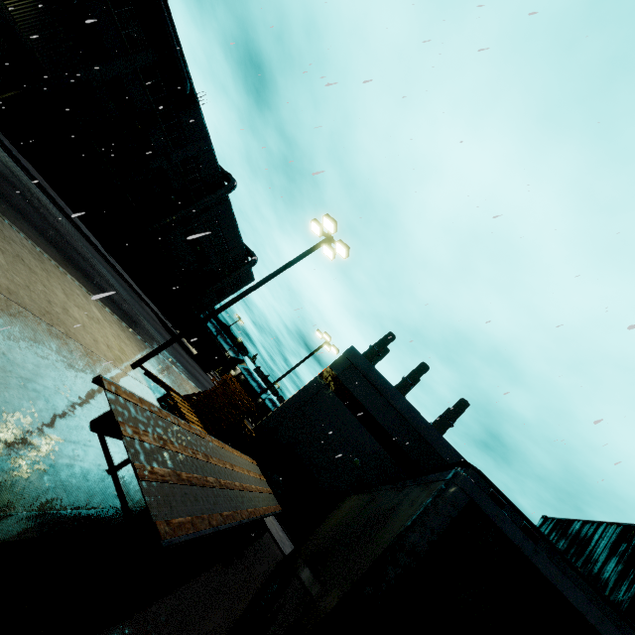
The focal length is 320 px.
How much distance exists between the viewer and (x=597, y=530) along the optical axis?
8.09m

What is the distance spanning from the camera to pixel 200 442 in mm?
6656

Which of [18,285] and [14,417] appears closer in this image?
[14,417]

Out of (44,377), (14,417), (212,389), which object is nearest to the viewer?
(14,417)

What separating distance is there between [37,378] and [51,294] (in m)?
4.82

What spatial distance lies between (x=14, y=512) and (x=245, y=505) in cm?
448

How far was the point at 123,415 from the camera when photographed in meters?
3.94

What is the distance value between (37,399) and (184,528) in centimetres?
368

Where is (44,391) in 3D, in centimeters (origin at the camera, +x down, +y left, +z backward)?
(131, 485, -563)

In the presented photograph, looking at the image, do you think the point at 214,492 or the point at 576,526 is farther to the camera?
the point at 576,526

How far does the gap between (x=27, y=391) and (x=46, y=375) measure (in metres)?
0.96

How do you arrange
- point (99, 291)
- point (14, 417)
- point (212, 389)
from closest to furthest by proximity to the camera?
point (14, 417) → point (212, 389) → point (99, 291)

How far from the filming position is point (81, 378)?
7371 millimetres

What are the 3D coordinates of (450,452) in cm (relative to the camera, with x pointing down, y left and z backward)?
(861, -849, -2019)

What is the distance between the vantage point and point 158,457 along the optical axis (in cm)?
417

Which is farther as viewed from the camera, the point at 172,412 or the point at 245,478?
the point at 172,412

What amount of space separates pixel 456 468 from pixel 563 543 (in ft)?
30.8

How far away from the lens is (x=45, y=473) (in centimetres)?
433

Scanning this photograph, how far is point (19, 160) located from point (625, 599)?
3367 cm

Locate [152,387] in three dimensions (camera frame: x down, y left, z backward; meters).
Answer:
(2.77, 6.54, -12.58)

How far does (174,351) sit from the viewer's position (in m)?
30.3

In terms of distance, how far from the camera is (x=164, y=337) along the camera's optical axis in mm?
30578

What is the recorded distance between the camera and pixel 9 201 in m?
13.1
